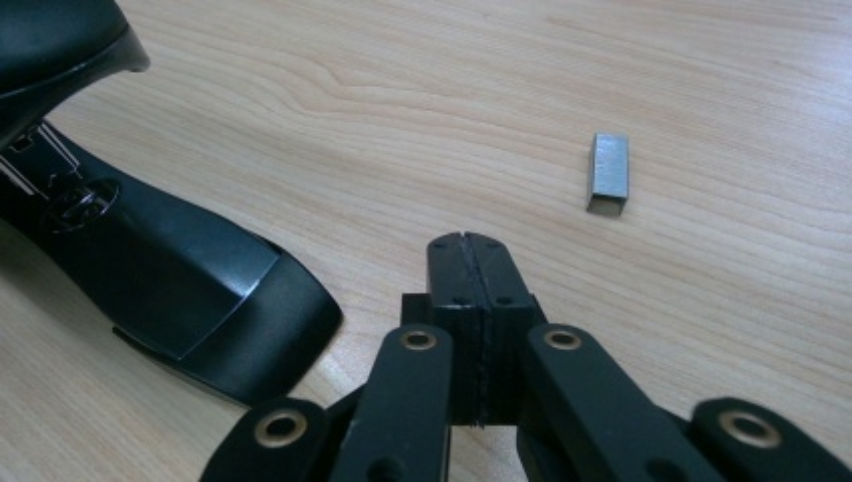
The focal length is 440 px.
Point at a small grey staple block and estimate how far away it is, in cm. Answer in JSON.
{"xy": [607, 159], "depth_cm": 16.8}
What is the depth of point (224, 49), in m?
0.258
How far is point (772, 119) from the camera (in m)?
0.190
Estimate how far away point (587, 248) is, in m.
0.154
